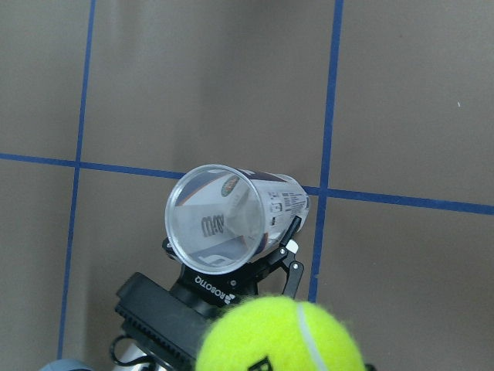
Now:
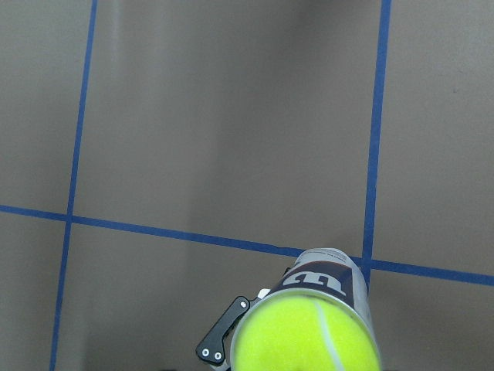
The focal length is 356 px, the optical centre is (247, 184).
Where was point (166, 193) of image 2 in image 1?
[157, 139]
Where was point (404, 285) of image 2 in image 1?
[354, 210]
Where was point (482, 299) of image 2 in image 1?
[421, 219]
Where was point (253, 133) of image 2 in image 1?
[229, 82]
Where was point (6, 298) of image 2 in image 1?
[27, 235]
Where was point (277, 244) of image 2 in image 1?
hidden
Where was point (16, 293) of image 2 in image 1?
[35, 230]
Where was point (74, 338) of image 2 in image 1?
[83, 266]
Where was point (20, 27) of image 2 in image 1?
out of view
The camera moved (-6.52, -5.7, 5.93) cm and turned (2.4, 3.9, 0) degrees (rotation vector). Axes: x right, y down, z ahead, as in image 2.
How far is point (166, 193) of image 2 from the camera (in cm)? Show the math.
In image 1: (157, 139)
Lens distortion: small
With the camera's turn undone = (157, 139) rotated by (-2.4, -3.9, 0) degrees = (131, 153)
Shift in y = 153 - 193 = -40 px
Pixels from centre = 153 - 184 = -31 px
Depth = (focal length · move down - pixels from centre · move ahead) / shift = (356 · (-5.7) - (-31) · 5.93) / (-40) = (-2029.2 - (-183.83)) / (-40) = -1845.37 / (-40) = 46.1 cm
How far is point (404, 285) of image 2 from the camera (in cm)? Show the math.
In image 1: (354, 210)
Lens distortion: small
With the camera's turn undone = (354, 210) rotated by (-2.4, -3.9, 0) degrees = (328, 224)
Shift in x = 328 - 404 = -76 px
Pixels from centre = 328 - 247 = 81 px
Depth = (focal length · move right - pixels from centre · move ahead) / shift = (356 · (-6.52) - 81 · 5.93) / (-76) = (-2321.12 - 480.33) / (-76) = -2801.45 / (-76) = 36.9 cm
